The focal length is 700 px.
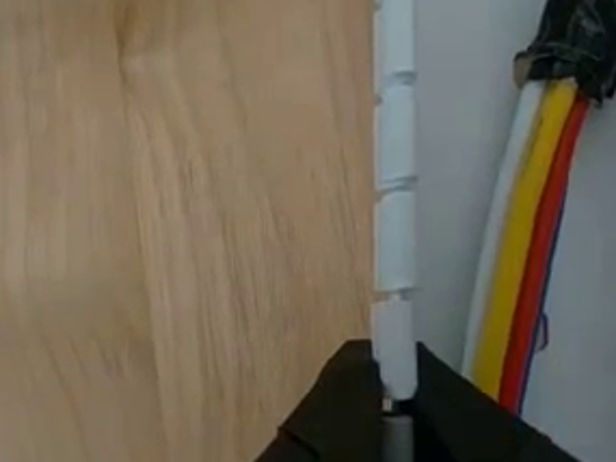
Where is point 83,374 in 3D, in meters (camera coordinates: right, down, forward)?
(-0.040, 0.026, 0.124)

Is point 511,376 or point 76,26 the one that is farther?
point 76,26

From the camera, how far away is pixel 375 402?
82 mm

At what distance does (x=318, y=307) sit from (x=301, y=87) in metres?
0.039

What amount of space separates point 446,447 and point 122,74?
0.298ft

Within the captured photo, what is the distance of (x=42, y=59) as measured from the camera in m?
0.133

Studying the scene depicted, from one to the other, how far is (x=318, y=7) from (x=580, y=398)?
8.2 centimetres

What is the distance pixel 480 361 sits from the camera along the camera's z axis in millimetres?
111

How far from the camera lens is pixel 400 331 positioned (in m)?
0.097

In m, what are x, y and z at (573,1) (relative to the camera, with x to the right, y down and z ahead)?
(0.044, -0.038, 0.116)

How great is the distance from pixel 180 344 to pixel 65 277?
0.024m

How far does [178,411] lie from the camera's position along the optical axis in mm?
121

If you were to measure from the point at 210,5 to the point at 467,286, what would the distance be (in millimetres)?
68

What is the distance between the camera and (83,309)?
12.6 cm

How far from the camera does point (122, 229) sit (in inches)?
4.98

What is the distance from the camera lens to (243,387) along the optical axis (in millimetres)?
120

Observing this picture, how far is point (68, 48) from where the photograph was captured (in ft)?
0.434

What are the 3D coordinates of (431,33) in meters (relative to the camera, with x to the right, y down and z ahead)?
(0.022, -0.036, 0.127)
